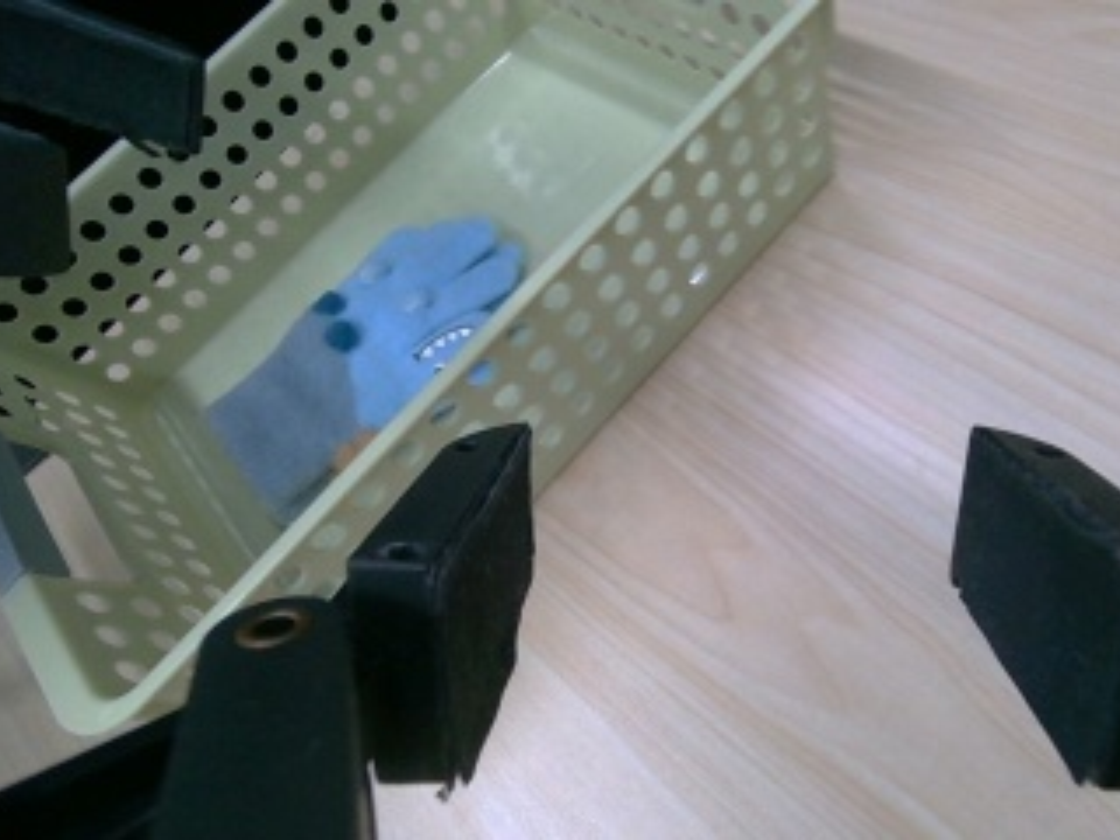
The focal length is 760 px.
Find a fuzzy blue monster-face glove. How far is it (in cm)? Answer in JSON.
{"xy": [386, 327], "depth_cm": 29.2}
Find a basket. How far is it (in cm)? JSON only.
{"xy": [614, 120], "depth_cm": 33.7}
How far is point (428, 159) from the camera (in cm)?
36.5
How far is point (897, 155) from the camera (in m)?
0.288
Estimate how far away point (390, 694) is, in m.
0.071
